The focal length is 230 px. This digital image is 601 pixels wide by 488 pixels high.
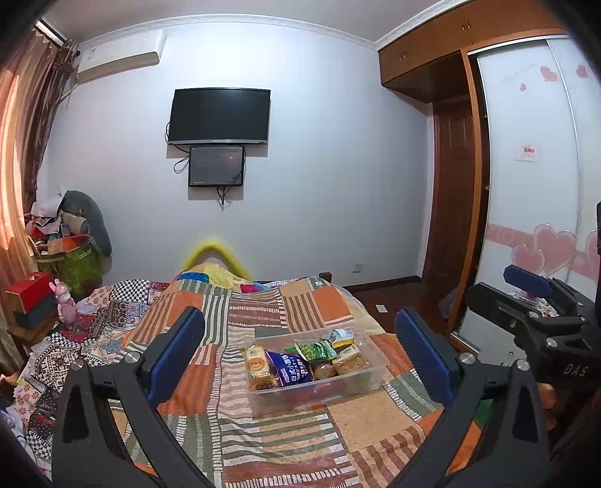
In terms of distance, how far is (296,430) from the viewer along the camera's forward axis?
280 millimetres

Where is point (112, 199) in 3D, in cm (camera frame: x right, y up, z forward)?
(-138.9, 32.0, 125.9)

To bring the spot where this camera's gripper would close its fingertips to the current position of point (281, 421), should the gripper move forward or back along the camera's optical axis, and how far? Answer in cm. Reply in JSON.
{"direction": "forward", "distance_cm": 16.9}

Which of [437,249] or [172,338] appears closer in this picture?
[172,338]

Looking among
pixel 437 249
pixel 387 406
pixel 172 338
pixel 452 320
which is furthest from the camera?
pixel 437 249

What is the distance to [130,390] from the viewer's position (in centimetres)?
4.8

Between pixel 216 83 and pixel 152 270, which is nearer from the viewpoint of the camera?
pixel 216 83

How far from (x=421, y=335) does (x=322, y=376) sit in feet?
1.00

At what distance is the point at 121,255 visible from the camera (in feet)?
4.50

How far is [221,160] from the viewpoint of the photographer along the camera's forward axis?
1.42m

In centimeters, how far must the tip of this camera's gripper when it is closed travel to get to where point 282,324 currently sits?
63.4

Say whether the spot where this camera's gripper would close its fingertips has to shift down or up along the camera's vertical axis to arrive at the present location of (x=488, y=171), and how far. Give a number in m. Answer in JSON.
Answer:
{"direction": "up", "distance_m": 0.437}

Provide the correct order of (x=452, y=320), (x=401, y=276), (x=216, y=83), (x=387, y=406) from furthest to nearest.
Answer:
1. (x=401, y=276)
2. (x=216, y=83)
3. (x=452, y=320)
4. (x=387, y=406)

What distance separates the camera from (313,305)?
818 mm

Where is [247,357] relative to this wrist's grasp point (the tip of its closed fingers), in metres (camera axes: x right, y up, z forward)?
(-0.090, -0.160, 0.221)

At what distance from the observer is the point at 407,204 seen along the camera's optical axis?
2.06 metres

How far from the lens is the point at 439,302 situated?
1.67m

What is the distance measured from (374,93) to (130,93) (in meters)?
2.05

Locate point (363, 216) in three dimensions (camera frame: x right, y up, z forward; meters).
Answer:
(0.541, 0.229, 1.937)

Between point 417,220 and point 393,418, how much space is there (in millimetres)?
2202

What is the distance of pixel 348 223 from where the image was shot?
1907 millimetres

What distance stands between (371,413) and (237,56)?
206.5 cm

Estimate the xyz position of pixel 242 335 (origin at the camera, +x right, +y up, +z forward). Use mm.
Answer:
(-172, -275, 630)

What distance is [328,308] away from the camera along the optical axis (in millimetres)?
792

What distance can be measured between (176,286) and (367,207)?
1623 millimetres

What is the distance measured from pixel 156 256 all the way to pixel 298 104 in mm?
1568

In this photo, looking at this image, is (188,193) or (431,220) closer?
(188,193)
